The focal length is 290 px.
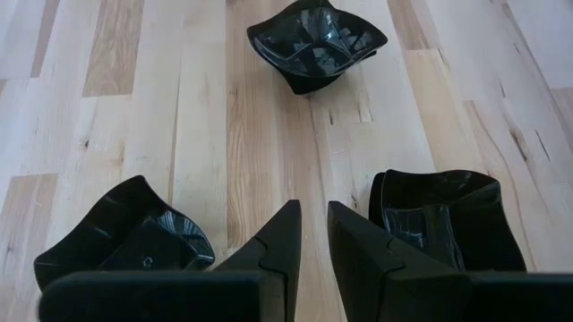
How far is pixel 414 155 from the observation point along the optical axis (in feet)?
0.82

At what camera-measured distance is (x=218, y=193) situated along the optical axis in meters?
0.24

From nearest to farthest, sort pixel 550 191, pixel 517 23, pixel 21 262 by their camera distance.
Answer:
pixel 21 262 < pixel 550 191 < pixel 517 23

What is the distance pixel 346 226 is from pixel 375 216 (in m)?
0.13

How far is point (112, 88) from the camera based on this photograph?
272 mm

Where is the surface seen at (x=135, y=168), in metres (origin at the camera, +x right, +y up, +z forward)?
(-0.128, -0.005, 0.243)

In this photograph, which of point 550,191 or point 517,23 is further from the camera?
point 517,23

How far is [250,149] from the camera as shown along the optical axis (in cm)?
25.1

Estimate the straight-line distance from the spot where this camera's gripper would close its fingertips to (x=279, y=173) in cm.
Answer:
13.5

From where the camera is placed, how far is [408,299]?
0.05 meters

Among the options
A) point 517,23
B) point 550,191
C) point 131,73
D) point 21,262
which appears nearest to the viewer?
point 21,262

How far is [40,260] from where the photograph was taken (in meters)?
0.18

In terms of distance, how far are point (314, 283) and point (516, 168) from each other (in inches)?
7.81

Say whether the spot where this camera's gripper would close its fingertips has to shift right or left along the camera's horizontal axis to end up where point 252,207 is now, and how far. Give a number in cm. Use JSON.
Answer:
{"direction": "left", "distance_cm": 3.9}

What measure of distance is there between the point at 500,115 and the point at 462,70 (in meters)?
0.06

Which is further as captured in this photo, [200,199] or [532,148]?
[532,148]

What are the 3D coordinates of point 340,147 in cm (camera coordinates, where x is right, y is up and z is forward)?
(4.6, 1.3, 25.3)

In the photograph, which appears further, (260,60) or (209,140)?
(260,60)

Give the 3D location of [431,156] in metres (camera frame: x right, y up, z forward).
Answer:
(0.125, 0.005, 0.251)

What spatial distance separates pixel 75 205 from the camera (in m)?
0.23

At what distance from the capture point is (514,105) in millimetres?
270

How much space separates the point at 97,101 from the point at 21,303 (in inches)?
6.65

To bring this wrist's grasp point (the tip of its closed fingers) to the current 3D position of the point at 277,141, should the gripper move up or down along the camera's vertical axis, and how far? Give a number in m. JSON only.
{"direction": "up", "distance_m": 0.036}

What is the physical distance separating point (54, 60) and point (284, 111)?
0.23 meters

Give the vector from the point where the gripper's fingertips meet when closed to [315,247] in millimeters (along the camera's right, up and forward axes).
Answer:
(11, -47, 113)

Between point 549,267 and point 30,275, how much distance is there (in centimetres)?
38.8

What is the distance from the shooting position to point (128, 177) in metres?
0.24
